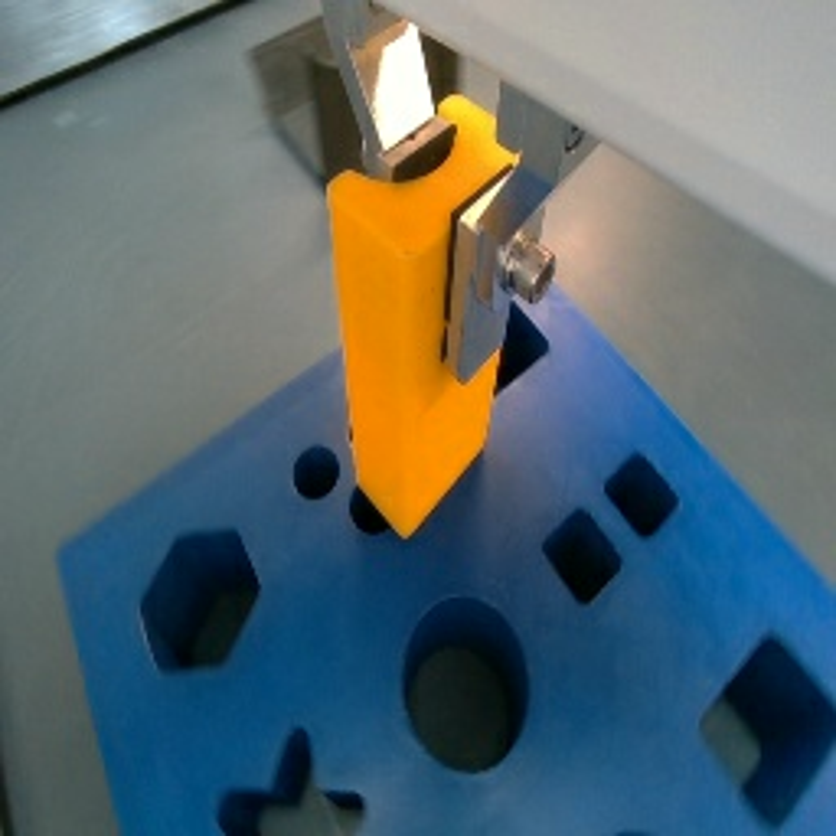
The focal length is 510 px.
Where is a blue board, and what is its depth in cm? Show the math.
Position in the image: (249, 628)
Opposite edges: (60, 563), (804, 563)
Size in pixels = 804 - 60 = 744 px
Real size ≈ 28.0 cm
Depth = focal length * real size / size in pixels = 510 * 28.0 / 744 = 19.2 cm
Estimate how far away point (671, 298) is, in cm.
31.2
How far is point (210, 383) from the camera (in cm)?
29.1
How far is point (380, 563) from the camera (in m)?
0.191
